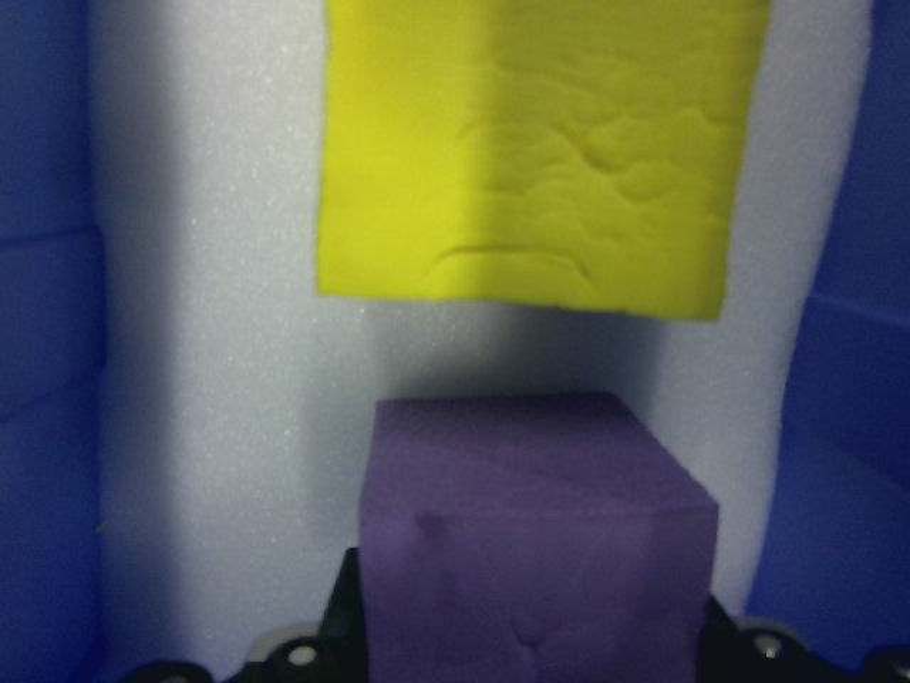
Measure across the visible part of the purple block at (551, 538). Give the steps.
Actual size ≈ 5.9 cm
Edge pixels: (359, 538), (715, 538)
Size in pixels = 715 - 359 = 356 px
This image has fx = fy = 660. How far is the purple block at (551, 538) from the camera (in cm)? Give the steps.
Depth = focal length × actual size / size in pixels = 660 × 5.9 / 356 = 10.9 cm
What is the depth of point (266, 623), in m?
0.17
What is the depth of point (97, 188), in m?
0.14
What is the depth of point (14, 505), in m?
0.13
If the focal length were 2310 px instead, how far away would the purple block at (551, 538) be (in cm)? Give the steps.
Depth = focal length × actual size / size in pixels = 2310 × 5.9 / 356 = 38.3 cm
